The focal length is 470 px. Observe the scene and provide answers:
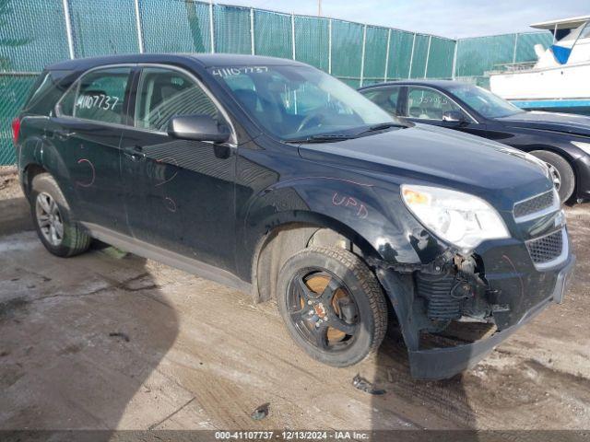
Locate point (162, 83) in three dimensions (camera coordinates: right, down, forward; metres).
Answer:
(-1.00, -1.05, 3.58)

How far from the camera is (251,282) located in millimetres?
3191

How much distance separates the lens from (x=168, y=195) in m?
3.44

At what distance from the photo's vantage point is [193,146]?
3.27m

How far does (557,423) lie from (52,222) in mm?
4548

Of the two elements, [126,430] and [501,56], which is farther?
[501,56]

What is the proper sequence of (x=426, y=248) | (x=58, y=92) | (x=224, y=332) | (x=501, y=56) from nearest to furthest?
(x=426, y=248) → (x=224, y=332) → (x=58, y=92) → (x=501, y=56)

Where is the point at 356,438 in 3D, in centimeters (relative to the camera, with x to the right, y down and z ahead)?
(31, 111, 239)

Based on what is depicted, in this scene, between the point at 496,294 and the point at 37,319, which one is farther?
the point at 37,319

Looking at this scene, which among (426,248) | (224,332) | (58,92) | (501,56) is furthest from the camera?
(501,56)

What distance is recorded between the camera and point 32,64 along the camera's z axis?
324 inches

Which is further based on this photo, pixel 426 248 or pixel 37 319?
pixel 37 319

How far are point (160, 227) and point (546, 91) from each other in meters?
11.0

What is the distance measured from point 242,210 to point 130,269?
78.4 inches

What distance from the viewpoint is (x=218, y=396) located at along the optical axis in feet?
8.89

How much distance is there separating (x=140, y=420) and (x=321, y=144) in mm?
1910

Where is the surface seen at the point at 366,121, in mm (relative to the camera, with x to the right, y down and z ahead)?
(563, -789, 3717)

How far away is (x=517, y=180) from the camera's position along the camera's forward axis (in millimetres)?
2725

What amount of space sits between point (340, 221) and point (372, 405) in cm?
105

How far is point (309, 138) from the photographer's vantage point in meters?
3.09

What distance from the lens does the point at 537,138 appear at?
6.20 metres

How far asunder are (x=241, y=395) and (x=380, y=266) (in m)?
1.10

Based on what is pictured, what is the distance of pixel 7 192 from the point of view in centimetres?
747
